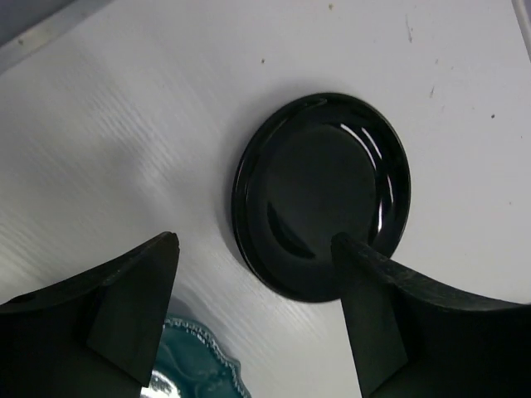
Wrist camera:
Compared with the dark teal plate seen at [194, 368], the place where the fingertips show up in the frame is higher.
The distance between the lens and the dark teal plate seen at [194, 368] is 19.8 cm.
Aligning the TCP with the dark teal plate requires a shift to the left.
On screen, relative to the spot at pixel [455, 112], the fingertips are lower.
